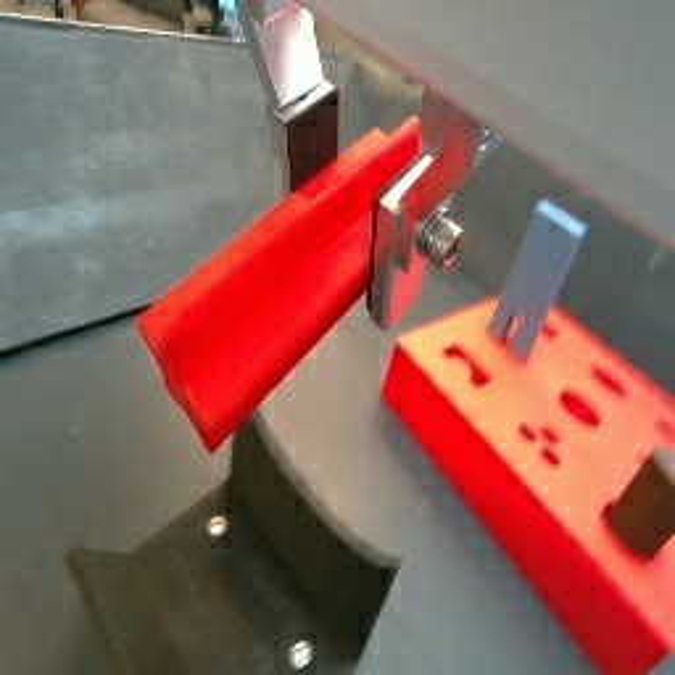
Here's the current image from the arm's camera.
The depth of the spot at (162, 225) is 15.7 in.
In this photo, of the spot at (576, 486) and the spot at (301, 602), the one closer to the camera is the spot at (301, 602).
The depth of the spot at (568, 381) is 14.9 in.
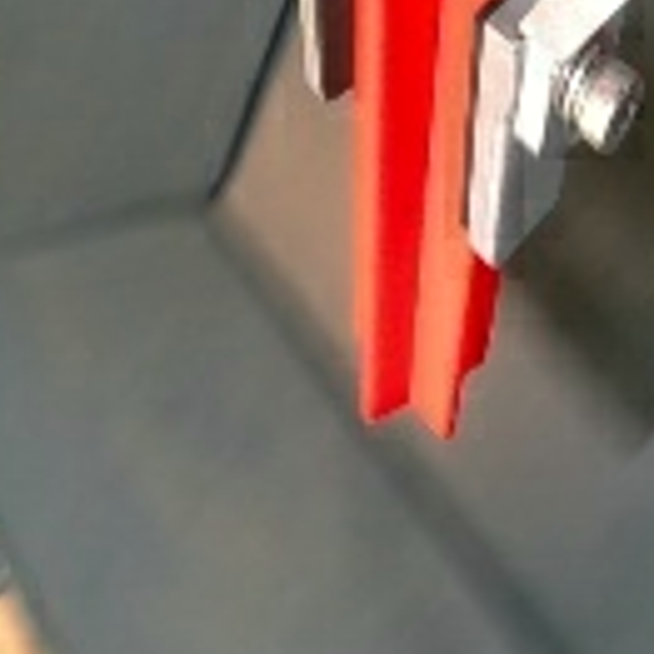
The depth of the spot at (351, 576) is 17.9 in.
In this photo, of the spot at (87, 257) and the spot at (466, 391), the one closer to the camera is the spot at (466, 391).
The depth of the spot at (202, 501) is 18.9 in.
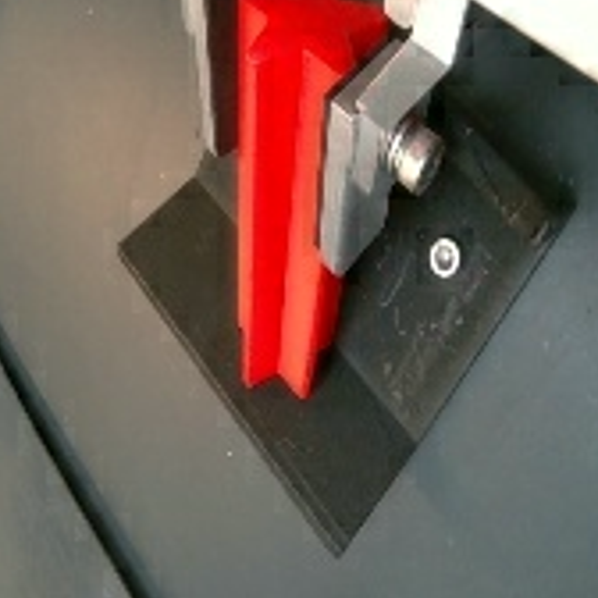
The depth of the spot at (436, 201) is 7.3 in.
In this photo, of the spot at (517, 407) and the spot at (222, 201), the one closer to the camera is the spot at (517, 407).
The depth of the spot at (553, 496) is 7.2 in.
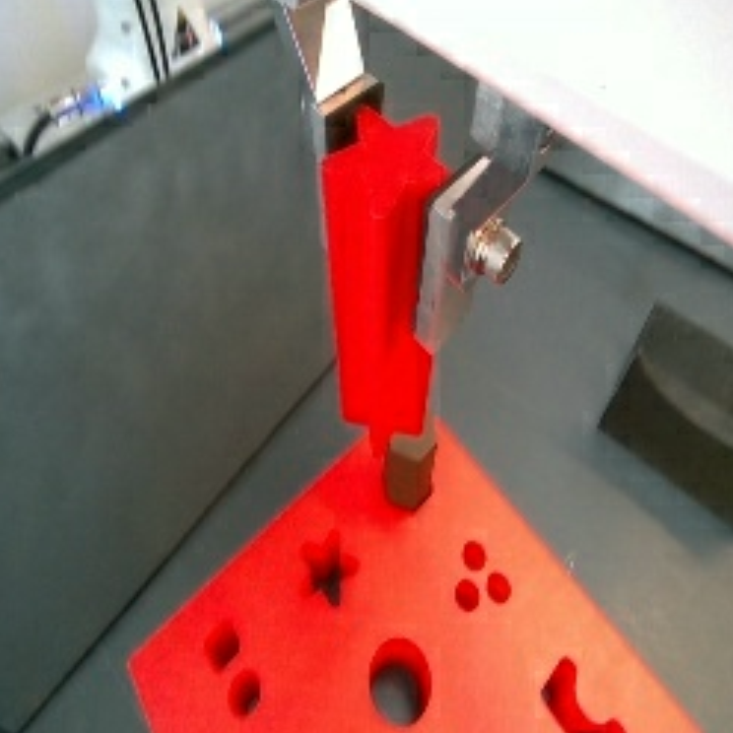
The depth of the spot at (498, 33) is 2.9 in.
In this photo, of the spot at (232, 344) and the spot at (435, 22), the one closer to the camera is the spot at (435, 22).
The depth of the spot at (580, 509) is 14.5 in.
